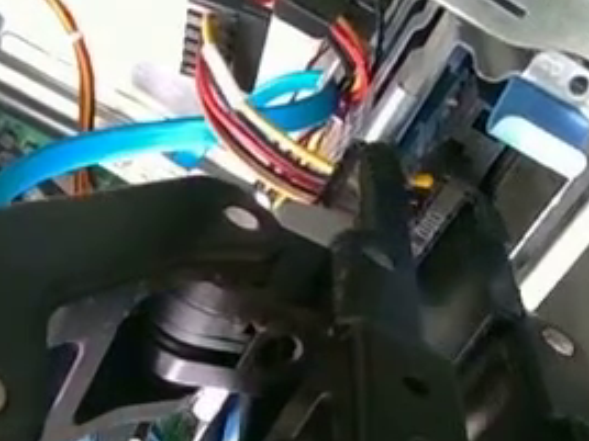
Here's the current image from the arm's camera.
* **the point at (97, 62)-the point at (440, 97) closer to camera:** The point at (440, 97)
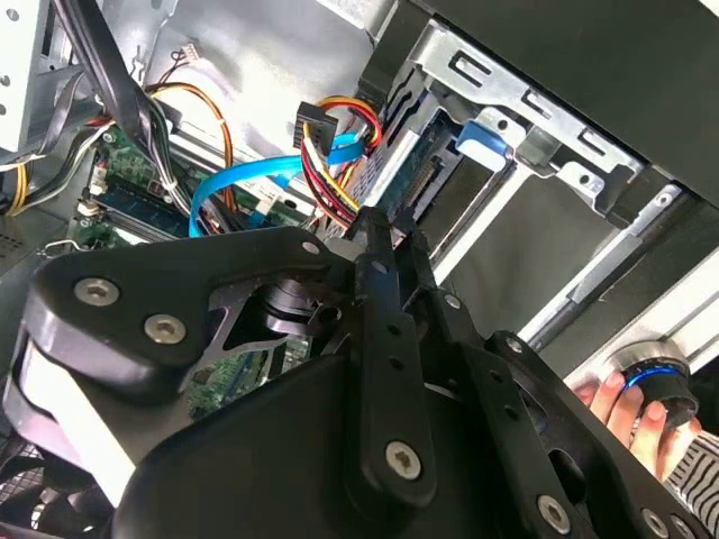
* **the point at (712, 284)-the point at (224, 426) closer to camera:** The point at (224, 426)
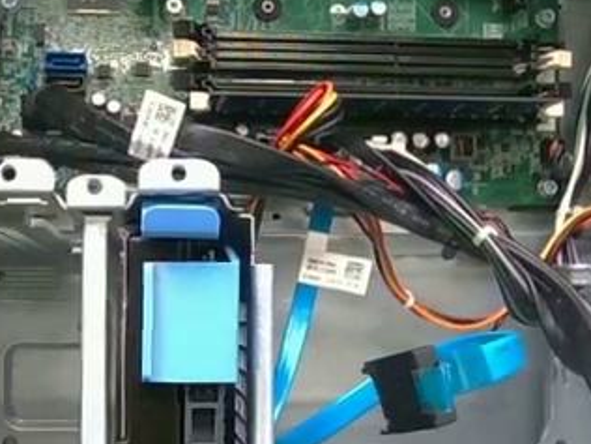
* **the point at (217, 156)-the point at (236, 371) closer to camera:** The point at (236, 371)
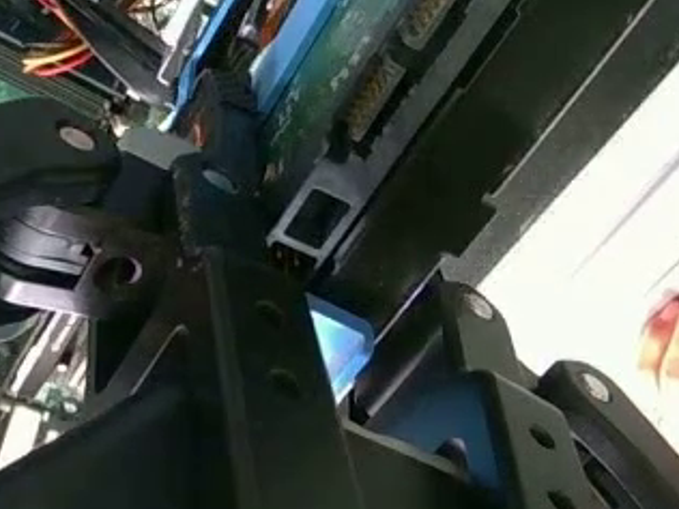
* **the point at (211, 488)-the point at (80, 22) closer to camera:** The point at (211, 488)
